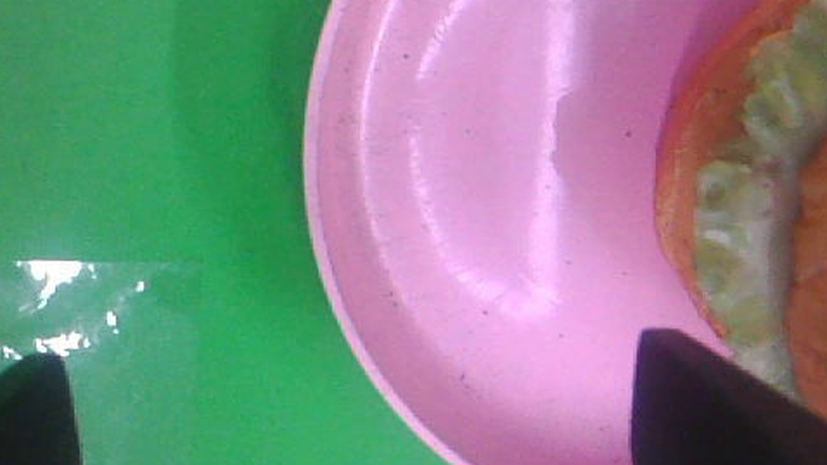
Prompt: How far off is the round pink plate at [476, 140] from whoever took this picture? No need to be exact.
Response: Approximately 9 inches.

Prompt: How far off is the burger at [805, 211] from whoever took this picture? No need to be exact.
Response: Approximately 7 inches.

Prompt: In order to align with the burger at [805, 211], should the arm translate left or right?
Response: Right.

